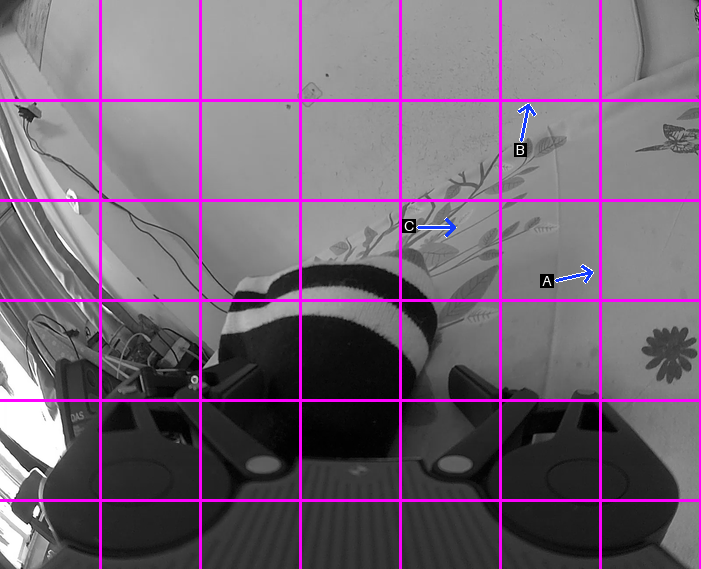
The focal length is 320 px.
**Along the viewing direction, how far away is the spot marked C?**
About 0.317 m.

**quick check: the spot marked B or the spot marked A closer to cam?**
That would be the spot marked A.

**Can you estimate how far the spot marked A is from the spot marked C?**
Around 0.180 m.

